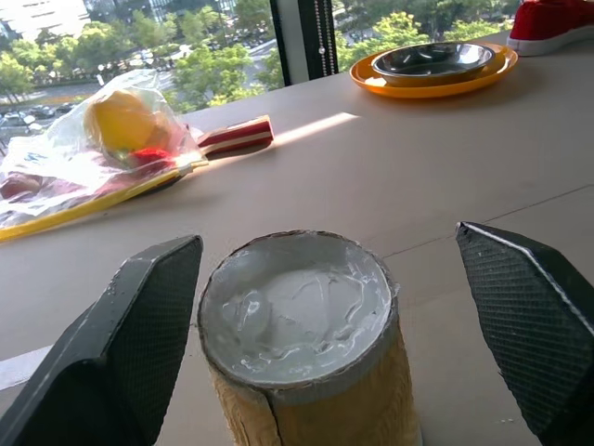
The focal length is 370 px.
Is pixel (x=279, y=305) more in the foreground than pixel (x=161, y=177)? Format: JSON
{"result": true}

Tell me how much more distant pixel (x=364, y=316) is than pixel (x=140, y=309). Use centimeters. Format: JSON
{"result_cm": 2.3}

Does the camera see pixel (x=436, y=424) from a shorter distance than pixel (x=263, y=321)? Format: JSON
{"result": false}

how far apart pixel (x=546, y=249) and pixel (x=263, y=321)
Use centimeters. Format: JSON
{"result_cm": 6.5}

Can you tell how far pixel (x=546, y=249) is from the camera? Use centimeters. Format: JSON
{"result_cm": 7.3}

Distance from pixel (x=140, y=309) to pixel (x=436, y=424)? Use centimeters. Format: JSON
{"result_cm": 10.8}

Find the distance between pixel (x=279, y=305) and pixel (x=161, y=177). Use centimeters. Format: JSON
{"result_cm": 30.1}

